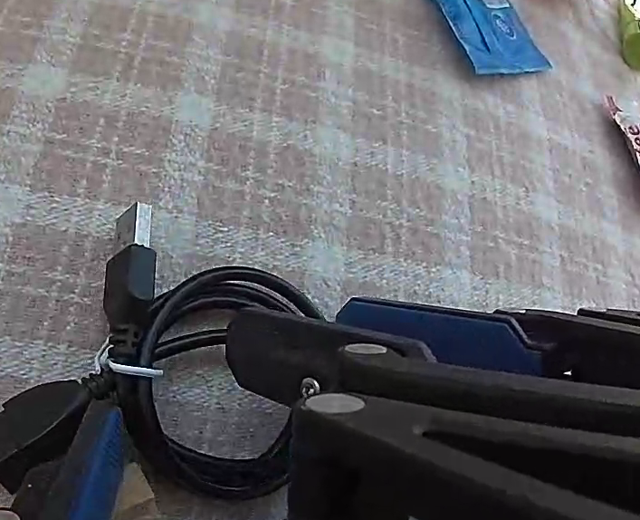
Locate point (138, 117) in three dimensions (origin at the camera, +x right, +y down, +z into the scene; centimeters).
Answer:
(-5.1, -4.1, 14.9)

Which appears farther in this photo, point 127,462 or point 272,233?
point 272,233

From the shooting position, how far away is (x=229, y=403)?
13.7cm

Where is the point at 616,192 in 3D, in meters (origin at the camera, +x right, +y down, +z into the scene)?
(0.144, -0.032, 0.239)

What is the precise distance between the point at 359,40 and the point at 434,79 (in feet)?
0.107

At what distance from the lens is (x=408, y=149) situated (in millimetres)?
187

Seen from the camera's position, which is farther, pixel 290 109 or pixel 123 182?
pixel 290 109

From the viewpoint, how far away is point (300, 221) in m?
0.161

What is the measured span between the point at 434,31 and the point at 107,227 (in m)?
0.155

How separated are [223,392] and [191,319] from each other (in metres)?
0.020

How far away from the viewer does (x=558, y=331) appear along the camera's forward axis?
114 mm

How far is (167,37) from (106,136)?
0.137ft

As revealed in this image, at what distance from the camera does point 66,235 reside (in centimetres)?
13.2

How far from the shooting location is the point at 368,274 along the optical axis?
16.6 cm

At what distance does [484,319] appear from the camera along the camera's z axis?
12.2 centimetres

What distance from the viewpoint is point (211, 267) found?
0.478ft

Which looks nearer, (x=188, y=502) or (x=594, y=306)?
(x=188, y=502)
